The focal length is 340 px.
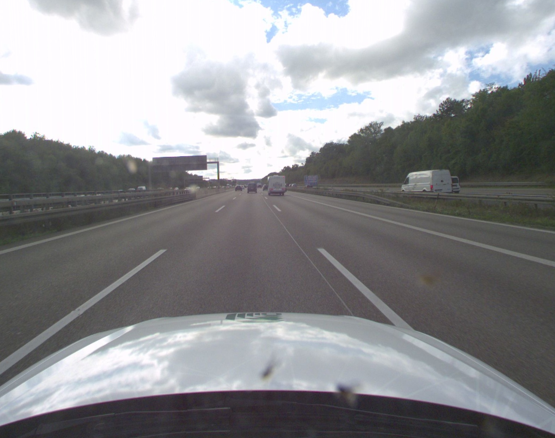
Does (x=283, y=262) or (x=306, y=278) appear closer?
(x=306, y=278)

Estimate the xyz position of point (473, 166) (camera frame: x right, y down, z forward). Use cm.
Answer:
(2868, -790, 5270)

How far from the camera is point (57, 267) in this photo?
21.1 feet

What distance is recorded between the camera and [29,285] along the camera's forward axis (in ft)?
17.0

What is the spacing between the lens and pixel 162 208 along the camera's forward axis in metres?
22.6

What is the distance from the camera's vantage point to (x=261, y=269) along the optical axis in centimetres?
626

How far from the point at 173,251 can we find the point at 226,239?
6.94 feet

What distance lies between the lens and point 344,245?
8.65m

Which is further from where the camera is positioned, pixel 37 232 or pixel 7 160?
pixel 7 160

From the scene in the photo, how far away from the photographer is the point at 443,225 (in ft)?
41.6

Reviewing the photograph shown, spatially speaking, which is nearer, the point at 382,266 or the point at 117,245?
the point at 382,266

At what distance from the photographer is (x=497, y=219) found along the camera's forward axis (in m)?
14.5

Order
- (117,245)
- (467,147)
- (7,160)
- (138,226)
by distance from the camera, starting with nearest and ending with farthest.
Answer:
(117,245)
(138,226)
(467,147)
(7,160)

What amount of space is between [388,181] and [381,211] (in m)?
62.3

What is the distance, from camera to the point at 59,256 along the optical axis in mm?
7321

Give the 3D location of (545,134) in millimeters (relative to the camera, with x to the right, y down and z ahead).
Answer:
(32479, -10375, 43942)

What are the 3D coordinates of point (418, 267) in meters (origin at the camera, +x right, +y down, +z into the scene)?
(2.48, 0.82, 6.50)

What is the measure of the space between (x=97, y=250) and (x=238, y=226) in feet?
17.9

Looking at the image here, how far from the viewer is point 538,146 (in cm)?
4378

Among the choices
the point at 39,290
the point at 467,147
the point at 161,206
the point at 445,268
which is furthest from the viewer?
the point at 467,147

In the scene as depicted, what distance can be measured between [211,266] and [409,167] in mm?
70851

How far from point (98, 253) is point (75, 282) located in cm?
251

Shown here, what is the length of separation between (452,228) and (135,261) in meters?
9.98
